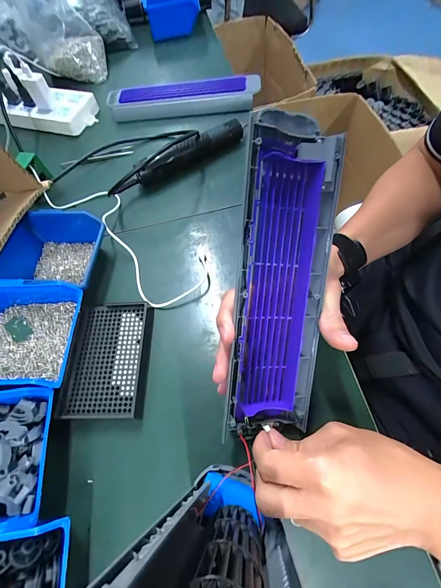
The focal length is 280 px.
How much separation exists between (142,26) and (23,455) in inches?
41.78

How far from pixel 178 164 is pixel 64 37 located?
413mm

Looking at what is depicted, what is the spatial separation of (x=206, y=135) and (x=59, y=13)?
484 mm

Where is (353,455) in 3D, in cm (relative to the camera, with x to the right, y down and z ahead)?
(9.6, 11.7, 20.6)

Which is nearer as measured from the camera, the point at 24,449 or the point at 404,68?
the point at 24,449

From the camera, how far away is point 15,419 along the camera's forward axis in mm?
297

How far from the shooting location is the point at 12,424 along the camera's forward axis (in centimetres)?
29.5

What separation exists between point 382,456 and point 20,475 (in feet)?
1.057

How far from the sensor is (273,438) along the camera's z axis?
0.854 feet

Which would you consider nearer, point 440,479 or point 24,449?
point 440,479

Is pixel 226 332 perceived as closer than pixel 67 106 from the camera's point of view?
Yes

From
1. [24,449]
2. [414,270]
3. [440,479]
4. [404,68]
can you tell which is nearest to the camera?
[440,479]

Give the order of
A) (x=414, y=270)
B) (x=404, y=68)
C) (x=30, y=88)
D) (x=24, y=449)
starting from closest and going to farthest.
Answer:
(x=24, y=449)
(x=414, y=270)
(x=30, y=88)
(x=404, y=68)

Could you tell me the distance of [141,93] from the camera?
57.2 centimetres

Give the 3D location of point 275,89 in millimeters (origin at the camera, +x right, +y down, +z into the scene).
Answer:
(269, -996, 1388)

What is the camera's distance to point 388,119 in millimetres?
1341

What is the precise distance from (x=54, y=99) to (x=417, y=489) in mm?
789

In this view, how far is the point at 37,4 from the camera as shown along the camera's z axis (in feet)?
1.886

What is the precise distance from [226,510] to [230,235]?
0.321 meters

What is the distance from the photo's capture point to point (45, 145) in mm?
610

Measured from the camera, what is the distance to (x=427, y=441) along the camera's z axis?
371 mm

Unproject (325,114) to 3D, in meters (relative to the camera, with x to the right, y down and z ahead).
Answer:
(0.356, -0.607, 0.963)

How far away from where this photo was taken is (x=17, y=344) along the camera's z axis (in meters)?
0.346
